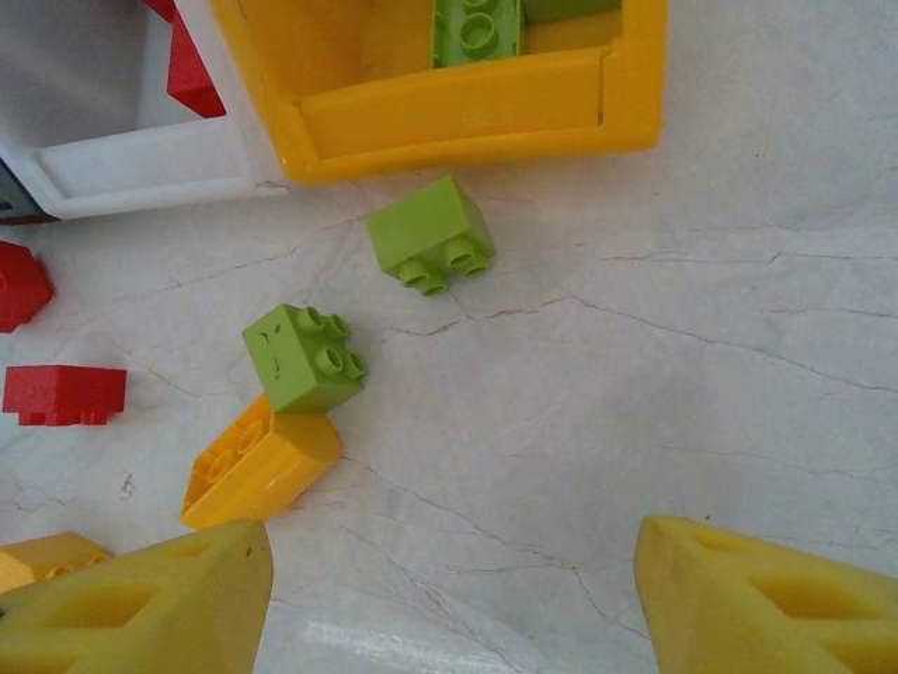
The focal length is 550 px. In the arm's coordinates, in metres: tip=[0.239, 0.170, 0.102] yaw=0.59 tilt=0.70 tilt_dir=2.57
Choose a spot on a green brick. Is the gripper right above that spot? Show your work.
Green brick: pixel (474, 31)
Spot straight below the gripper: (542, 493)
Gap right in the image ≈ -0.013 m
Gap up in the image ≈ 0.158 m
Image right, in the arm's axes = (cos(yaw), sin(yaw)) = (cos(0.59), sin(0.59)) = (0.831, 0.556)
Image up, in the arm's axes = (-sin(yaw), cos(yaw)) = (-0.556, 0.831)
Move = gap right · image right + gap up · image up = -0.013 · (0.831, 0.556) + 0.158 · (-0.556, 0.831) = (-0.099, 0.124) m
New position = tip + move = (0.239, 0.170) + (-0.099, 0.124) = (0.140, 0.294) m
Length of the move = √((-0.099)² + 0.124²) = 0.159 m
Lined up (within 0.02 m)? 0.159 ≥ 0.02, so no
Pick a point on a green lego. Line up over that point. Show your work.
Green lego: pixel (306, 368)
Spot straight below the gripper: (542, 493)
Gap right in the image ≈ -0.069 m
Gap up in the image ≈ 0.041 m
Image right, in the arm's axes = (cos(yaw), sin(yaw)) = (cos(0.59), sin(0.59)) = (0.831, 0.556)
Image up, in the arm's axes = (-sin(yaw), cos(yaw)) = (-0.556, 0.831)
Move = gap right · image right + gap up · image up = -0.069 · (0.831, 0.556) + 0.041 · (-0.556, 0.831) = (-0.080, -0.004) m
New position = tip + move = (0.239, 0.170) + (-0.080, -0.004) = (0.159, 0.166) m
Length of the move = √((-0.080)² + (-0.004)²) = 0.080 m
Already lined up (within 0.02 m)? 0.080 ≥ 0.02, so no
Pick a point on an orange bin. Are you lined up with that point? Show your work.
Orange bin: pixel (354, 104)
Spot straight below the gripper: (542, 493)
Gap right in the image ≈ -0.044 m
Gap up in the image ≈ 0.118 m
Image right, in the arm's axes = (cos(yaw), sin(yaw)) = (cos(0.59), sin(0.59)) = (0.831, 0.556)
Image up, in the arm's axes = (-sin(yaw), cos(yaw)) = (-0.556, 0.831)
Move = gap right · image right + gap up · image up = -0.044 · (0.831, 0.556) + 0.118 · (-0.556, 0.831) = (-0.102, 0.074) m
New position = tip + move = (0.239, 0.170) + (-0.102, 0.074) = (0.137, 0.244) m
Length of the move = √((-0.102)² + 0.074²) = 0.126 m
Lined up (within 0.02 m)? 0.126 ≥ 0.02, so no
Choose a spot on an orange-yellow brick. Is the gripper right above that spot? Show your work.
Orange-yellow brick: pixel (267, 459)
Spot straight below the gripper: (542, 493)
Gap right in the image ≈ -0.082 m
Gap up in the image ≈ 0.012 m
Image right, in the arm's axes = (cos(yaw), sin(yaw)) = (cos(0.59), sin(0.59)) = (0.831, 0.556)
Image up, in the arm's axes = (-sin(yaw), cos(yaw)) = (-0.556, 0.831)
Move = gap right · image right + gap up · image up = -0.082 · (0.831, 0.556) + 0.012 · (-0.556, 0.831) = (-0.075, -0.036) m
New position = tip + move = (0.239, 0.170) + (-0.075, -0.036) = (0.164, 0.134) m
Length of the move = √((-0.075)² + (-0.036)²) = 0.083 m
Lined up (within 0.02 m)? 0.083 ≥ 0.02, so no
